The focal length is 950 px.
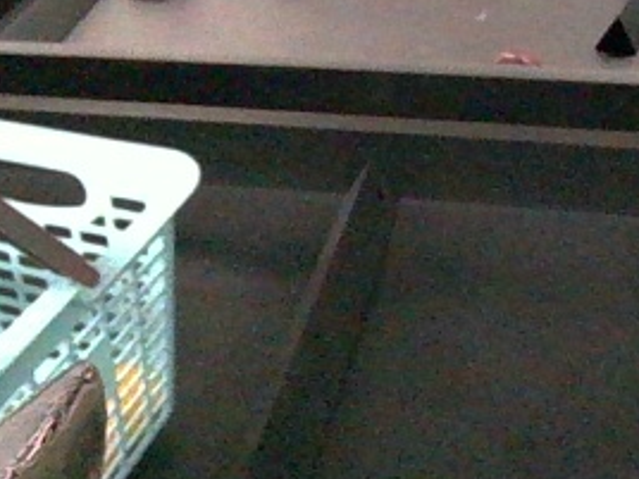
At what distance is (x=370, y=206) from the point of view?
776 mm

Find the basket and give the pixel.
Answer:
[36,182]

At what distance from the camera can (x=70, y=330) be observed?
48.2cm

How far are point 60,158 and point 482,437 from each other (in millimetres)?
312

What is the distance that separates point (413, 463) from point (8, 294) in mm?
281

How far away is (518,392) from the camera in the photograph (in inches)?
25.37

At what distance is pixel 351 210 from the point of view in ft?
2.421

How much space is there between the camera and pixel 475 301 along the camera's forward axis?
0.723 m

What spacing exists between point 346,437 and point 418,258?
0.194 meters

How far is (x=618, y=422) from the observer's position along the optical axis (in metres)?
0.613

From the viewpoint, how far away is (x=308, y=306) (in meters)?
0.636

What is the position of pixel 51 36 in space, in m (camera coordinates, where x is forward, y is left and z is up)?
(1.180, 0.324, 0.248)

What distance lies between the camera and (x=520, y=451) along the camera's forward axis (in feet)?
1.972

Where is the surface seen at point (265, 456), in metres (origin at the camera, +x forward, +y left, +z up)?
(0.546, 0.029, -0.121)

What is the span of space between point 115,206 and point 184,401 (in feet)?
0.556
